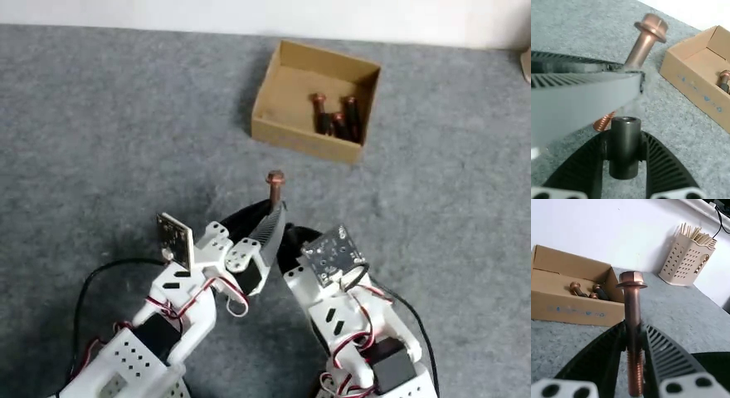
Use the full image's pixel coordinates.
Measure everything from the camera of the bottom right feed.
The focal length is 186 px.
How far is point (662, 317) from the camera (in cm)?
43.1
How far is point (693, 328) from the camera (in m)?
0.448
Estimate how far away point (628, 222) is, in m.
0.499
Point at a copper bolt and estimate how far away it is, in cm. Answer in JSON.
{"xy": [632, 335], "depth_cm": 11.7}
